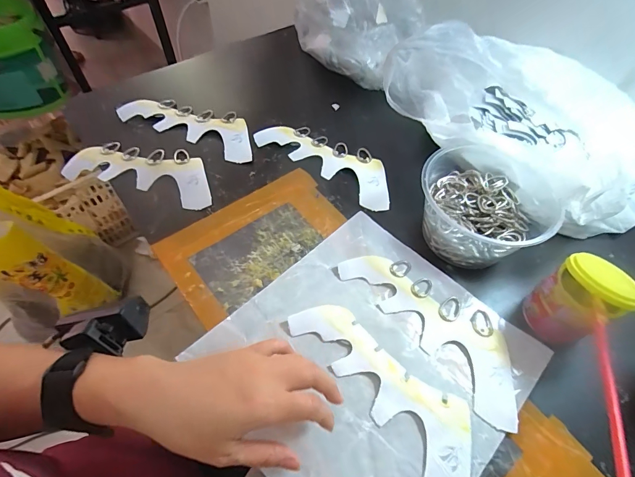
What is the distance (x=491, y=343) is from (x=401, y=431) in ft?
0.43

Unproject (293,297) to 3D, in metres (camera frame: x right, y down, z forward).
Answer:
(-0.026, 0.064, 0.397)

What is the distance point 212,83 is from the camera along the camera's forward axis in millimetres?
692

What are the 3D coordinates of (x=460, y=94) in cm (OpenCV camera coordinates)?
(19.1, -19.2, 48.9)

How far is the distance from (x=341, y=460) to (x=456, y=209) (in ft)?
0.94

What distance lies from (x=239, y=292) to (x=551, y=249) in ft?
1.26

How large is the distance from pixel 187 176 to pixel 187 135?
0.303 ft

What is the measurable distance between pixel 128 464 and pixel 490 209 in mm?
480

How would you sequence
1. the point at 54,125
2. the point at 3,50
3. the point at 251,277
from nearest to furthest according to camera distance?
the point at 251,277 < the point at 3,50 < the point at 54,125

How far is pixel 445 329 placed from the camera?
1.258 ft

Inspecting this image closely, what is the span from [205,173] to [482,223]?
0.36 metres

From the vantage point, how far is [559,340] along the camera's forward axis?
1.260 feet

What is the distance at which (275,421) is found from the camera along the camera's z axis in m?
0.26

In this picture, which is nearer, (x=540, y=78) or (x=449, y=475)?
(x=449, y=475)

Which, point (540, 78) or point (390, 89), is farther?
point (390, 89)

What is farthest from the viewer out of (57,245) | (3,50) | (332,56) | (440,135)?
(3,50)

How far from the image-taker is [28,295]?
0.98 m

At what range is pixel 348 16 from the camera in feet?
1.93

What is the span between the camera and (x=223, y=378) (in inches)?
10.44

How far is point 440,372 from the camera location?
35.9 cm

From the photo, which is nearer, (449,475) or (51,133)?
(449,475)

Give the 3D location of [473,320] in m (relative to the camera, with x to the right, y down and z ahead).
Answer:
(0.166, 0.087, 0.391)

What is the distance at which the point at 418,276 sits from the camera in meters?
0.42
